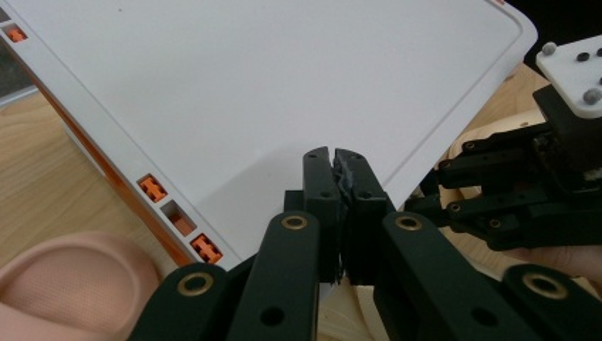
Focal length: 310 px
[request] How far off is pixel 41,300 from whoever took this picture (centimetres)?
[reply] Around 21.4 centimetres.
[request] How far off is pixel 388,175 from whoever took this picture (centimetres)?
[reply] Around 11.5 centimetres.
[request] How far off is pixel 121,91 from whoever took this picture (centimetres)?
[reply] Around 11.3 centimetres.
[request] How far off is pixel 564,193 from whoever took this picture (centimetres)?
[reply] Around 15.6 centimetres.
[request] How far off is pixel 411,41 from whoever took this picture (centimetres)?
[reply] Around 16.4 centimetres.
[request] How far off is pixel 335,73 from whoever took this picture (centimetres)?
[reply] Around 14.2 centimetres.
